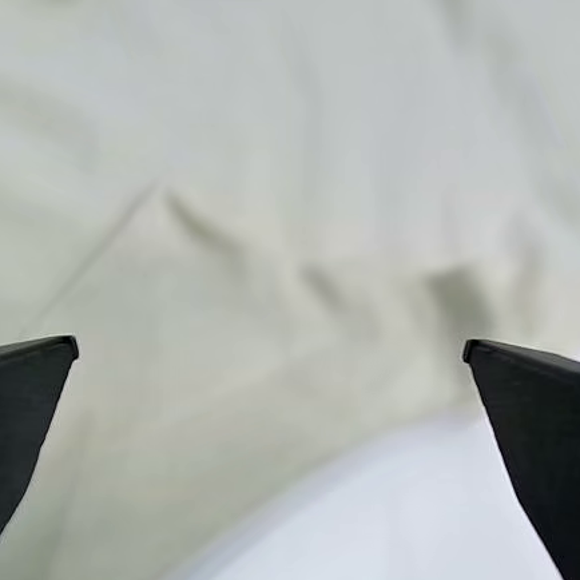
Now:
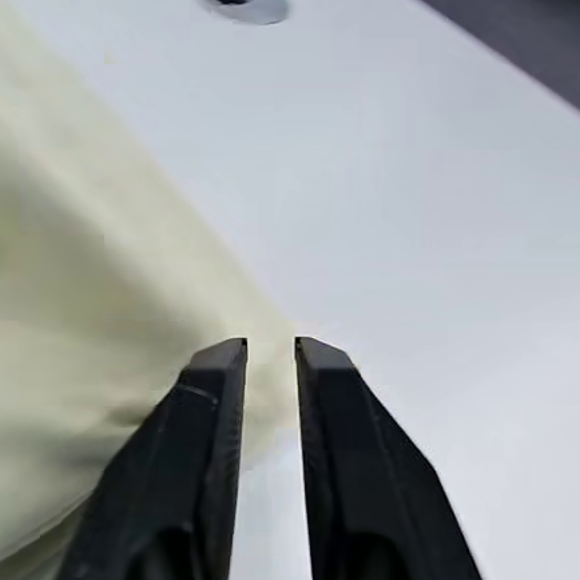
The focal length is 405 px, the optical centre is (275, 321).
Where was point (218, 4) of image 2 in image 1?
out of view
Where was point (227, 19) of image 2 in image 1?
out of view
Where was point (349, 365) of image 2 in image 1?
on the gripper
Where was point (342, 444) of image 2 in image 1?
on the gripper
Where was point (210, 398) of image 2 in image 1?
on the gripper
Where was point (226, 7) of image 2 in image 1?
out of view
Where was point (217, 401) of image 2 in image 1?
on the gripper
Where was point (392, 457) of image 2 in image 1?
on the gripper
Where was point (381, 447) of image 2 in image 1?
on the gripper
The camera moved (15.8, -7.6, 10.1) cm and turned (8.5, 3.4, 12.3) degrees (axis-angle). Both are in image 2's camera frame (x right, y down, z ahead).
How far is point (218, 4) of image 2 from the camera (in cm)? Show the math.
Match in image 1: out of view, so can't triangulate
Depth by eye ≈ 24.3 cm
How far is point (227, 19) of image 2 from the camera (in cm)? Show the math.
Match in image 1: out of view, so can't triangulate
Depth by eye ≈ 23.7 cm
